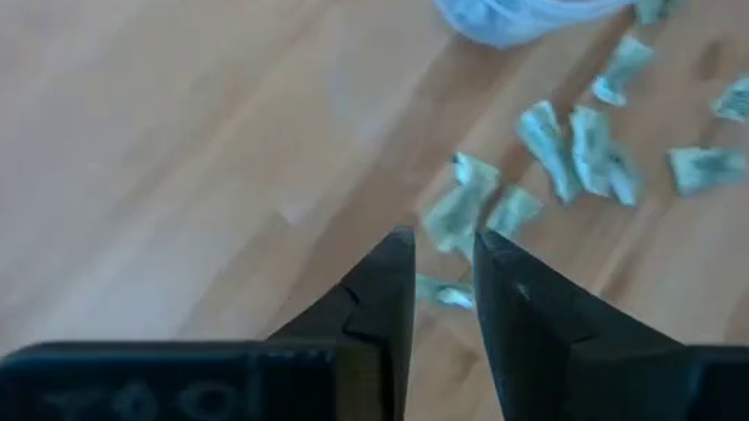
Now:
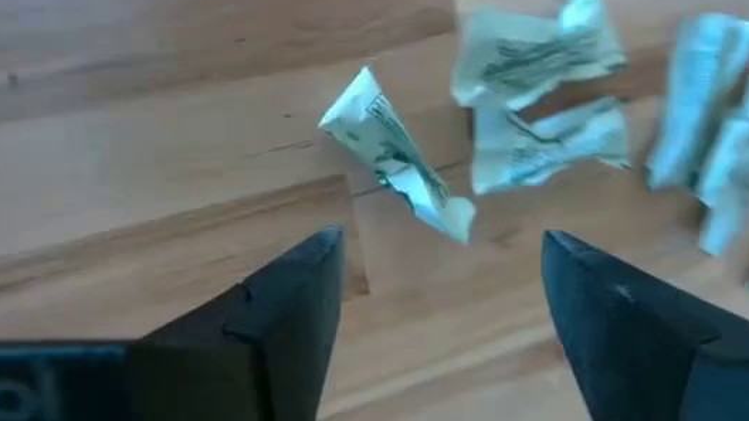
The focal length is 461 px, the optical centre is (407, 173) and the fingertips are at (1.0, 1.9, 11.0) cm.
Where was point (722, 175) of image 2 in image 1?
[588, 174]
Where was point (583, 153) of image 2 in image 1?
[516, 222]
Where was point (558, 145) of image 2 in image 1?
[502, 228]
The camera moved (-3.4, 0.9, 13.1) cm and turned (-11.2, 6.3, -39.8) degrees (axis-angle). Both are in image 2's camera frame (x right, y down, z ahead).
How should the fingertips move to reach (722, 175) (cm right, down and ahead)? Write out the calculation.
Match in image 1: (588, 174)
Lens distortion: small
With the camera's turn undone = (588, 174) rotated by (11.2, -6.3, 39.8) degrees = (523, 187)
Shift in x = 523 − 722 = -199 px
Pixels from centre = 523 − 407 = 116 px
Depth = (focal length × move right − pixels from centre × move ahead) / shift = (461 × (-3.4) − 116 × 13.1) / (-199) = (-1567.4 − 1519.6) / (-199) = -3087 / (-199) = 15.5 cm
Right of the camera = (x − centre x) × depth / focal length = (722 − 407) × 15.5 / 461 = 10.6 cm
Down from the camera = (y − centre y) × depth / focal length = (175 − 173) × 15.5 / 461 = 0.1 cm
From the fingertips = (right, down, depth) − fingertips = (10.6, 0.1, 15.5) − (1.0, 1.9, 11.0) = (9.6, -1.8, 4.5) cm
If I closed now, would that point be between the fingertips? no
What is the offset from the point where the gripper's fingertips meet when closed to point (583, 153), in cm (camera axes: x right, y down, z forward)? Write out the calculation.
Match in image 1: (516, 222)
Lens distortion: small
With the camera's turn undone = (516, 222) rotated by (11.2, -6.3, 39.8) degrees = (441, 179)
Shift in x = 441 − 583 = -142 px
Pixels from centre = 441 − 407 = 34 px
Depth = (focal length × move right − pixels from centre × move ahead) / shift = (461 × (-3.4) − 34 × 13.1) / (-142) = (-1567.4 − 445.4) / (-142) = -2012.8 / (-142) = 14.2 cm
Right of the camera = (x − centre x) × depth / focal length = (583 − 407) × 14.2 / 461 = 5.4 cm
Down from the camera = (y − centre y) × depth / focal length = (153 − 173) × 14.2 / 461 = -0.6 cm
From the fingertips = (right, down, depth) − fingertips = (5.4, -0.6, 14.2) − (1.0, 1.9, 11.0) = (4.4, -2.5, 3.2) cm
If I closed now, would that point be between the fingertips? no
